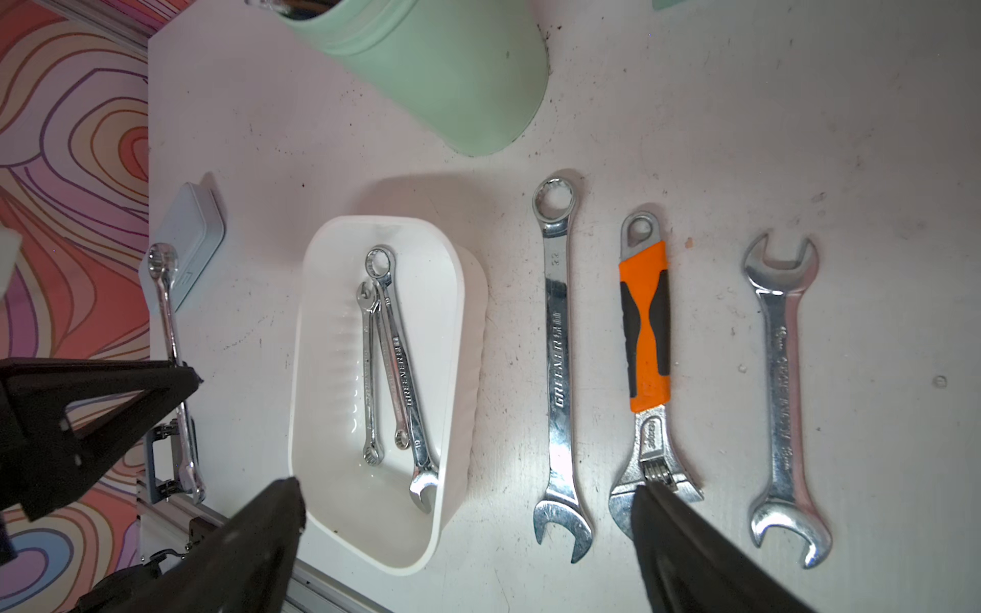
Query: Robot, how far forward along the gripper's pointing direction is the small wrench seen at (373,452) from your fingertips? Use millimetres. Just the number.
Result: 183
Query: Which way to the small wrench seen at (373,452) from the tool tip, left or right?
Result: left
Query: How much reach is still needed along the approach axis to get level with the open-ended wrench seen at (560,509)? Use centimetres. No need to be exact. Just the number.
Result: 10
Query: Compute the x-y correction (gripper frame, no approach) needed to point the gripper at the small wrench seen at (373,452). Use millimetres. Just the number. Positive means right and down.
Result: (-106, +187)
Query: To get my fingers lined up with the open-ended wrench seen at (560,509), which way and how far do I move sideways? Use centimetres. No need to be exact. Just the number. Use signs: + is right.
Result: +6
